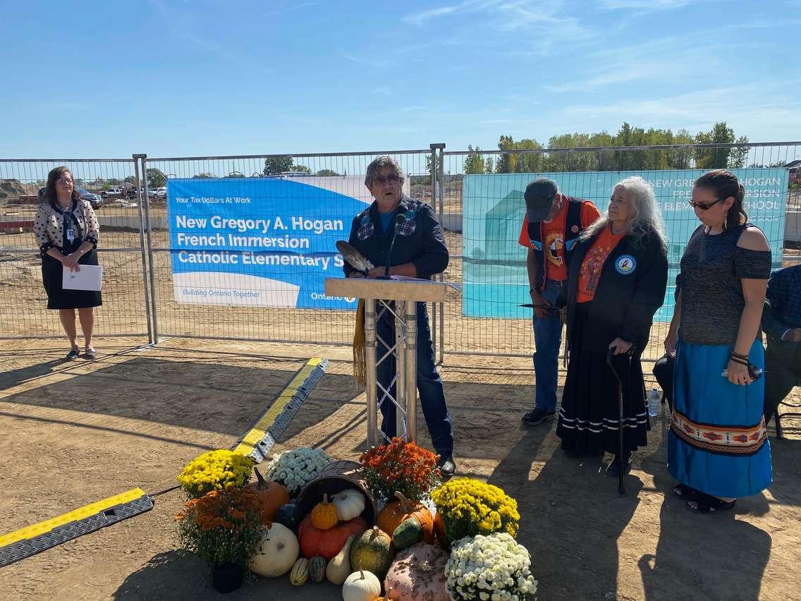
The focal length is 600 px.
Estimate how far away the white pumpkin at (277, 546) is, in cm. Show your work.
Opposite edges: (288, 528), (264, 576)
Real size ≈ 28.6 cm
Size in the image = √((288 - 264)² + (576 - 528)²) = 54 px
Depth = focal length · real size / size in the image = 600 · 28.6 / 54 = 317.8 cm
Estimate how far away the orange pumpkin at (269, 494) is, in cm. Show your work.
Opposite edges: (254, 466), (271, 522)
Real size ≈ 33.8 cm
Size in the image = √((271 - 254)² + (522 - 466)²) = 59 px
Depth = focal length · real size / size in the image = 600 · 33.8 / 59 = 343.7 cm
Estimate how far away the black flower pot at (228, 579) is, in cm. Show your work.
Opposite edges: (211, 576), (245, 576)
Real size ≈ 17.5 cm
Size in the image = 245 - 211 = 34 px
Depth = focal length · real size / size in the image = 600 · 17.5 / 34 = 308.8 cm
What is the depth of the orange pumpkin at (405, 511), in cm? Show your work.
Opposite edges: (376, 519), (434, 519)
Real size ≈ 31.2 cm
Size in the image = 434 - 376 = 58 px
Depth = focal length · real size / size in the image = 600 · 31.2 / 58 = 322.8 cm
